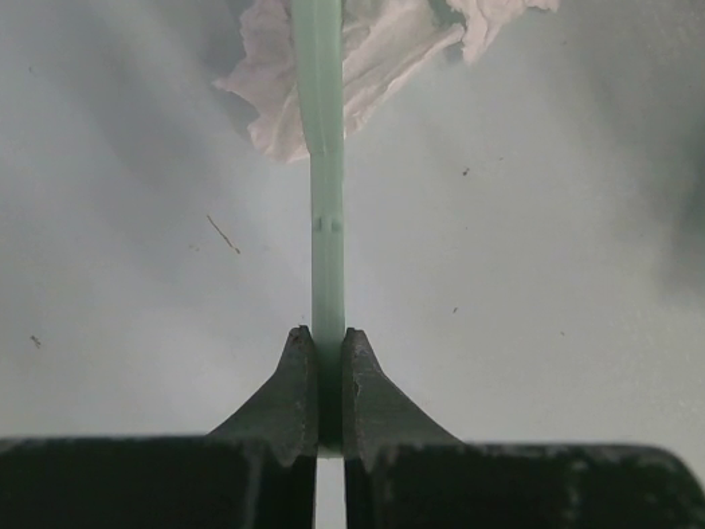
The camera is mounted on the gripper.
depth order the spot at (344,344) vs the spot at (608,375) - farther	the spot at (608,375)
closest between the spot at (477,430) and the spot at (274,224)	the spot at (274,224)
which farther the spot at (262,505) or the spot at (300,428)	the spot at (300,428)
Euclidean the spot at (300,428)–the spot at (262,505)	4.3 centimeters
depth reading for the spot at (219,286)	27.3 centimeters
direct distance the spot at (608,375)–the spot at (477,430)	7.6 centimeters
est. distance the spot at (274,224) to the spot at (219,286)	4.7 centimeters
